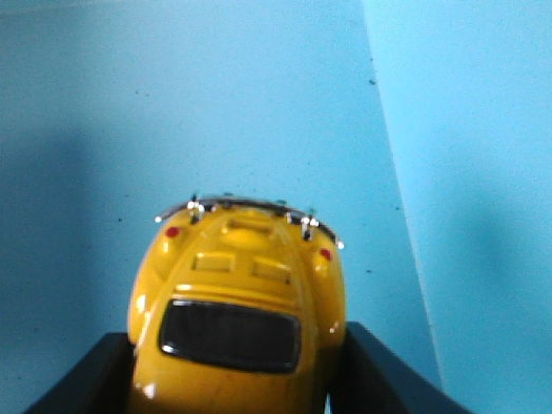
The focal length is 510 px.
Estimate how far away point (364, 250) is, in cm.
21.2
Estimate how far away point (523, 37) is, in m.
0.126
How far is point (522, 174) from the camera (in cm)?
13.4
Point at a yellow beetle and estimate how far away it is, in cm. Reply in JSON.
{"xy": [229, 348], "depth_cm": 9.0}
